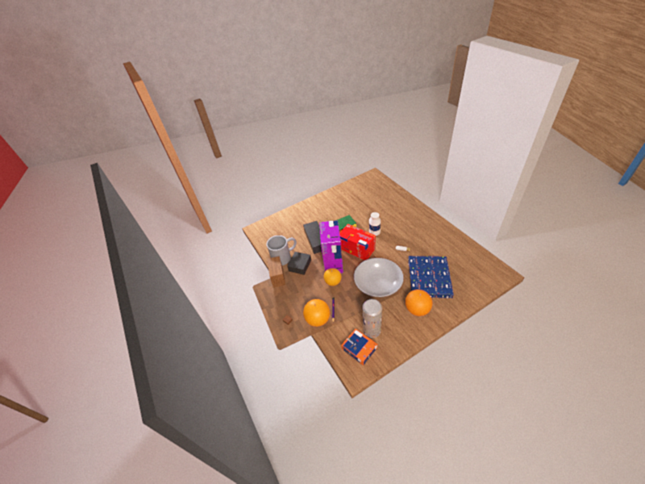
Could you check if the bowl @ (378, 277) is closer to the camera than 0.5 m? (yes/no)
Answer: no
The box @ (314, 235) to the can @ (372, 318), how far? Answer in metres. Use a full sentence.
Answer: As the crow flies, the box @ (314, 235) to the can @ (372, 318) is 0.45 m.
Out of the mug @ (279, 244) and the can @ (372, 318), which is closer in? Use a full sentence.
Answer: Looking at the mug @ (279, 244) and the can @ (372, 318), what sits nearer the lens is the can.
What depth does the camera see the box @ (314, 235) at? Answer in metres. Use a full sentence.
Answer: Along the camera's viewing axis, the box @ (314, 235) is 1.30 m out.
